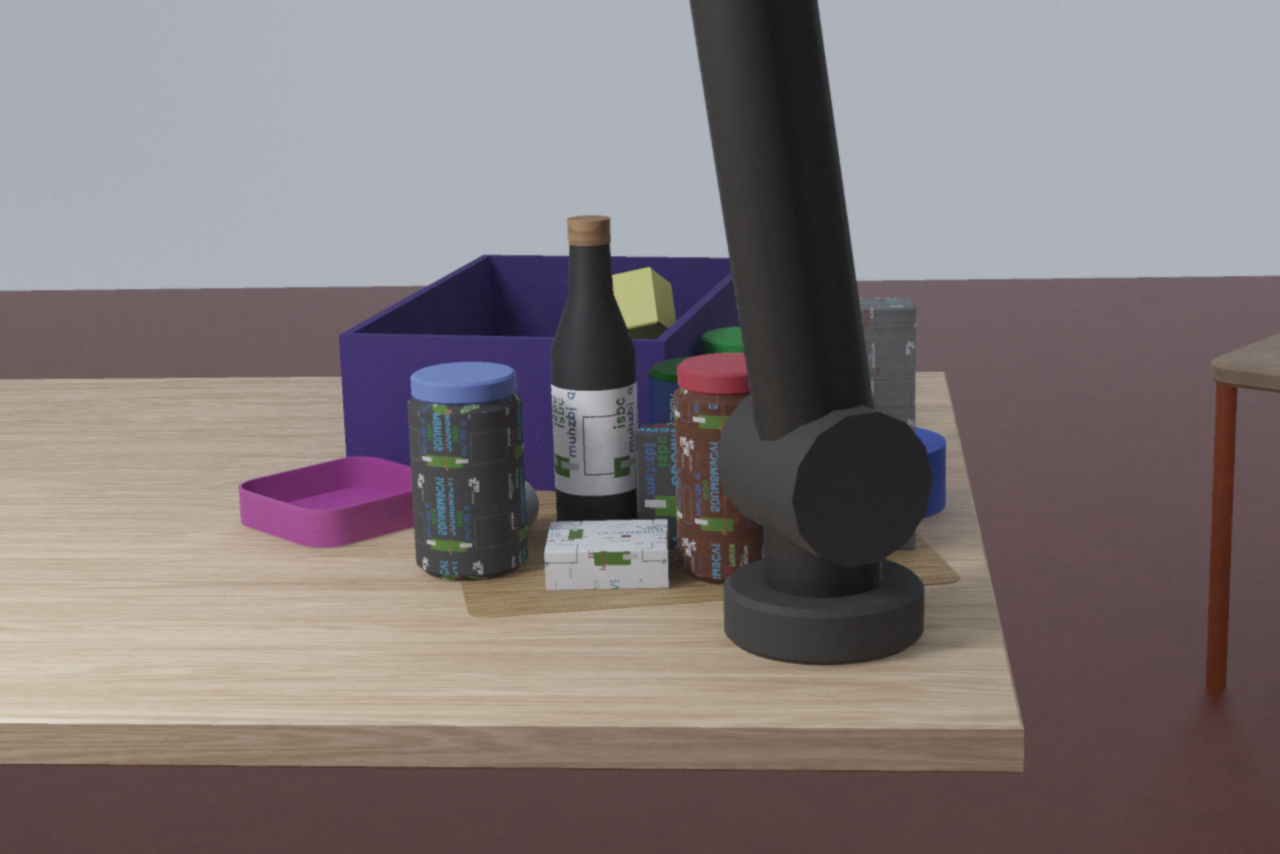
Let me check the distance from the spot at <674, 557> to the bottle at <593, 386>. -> 13 cm
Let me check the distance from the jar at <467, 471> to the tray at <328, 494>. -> 27 cm
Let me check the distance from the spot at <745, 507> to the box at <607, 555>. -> 14 cm
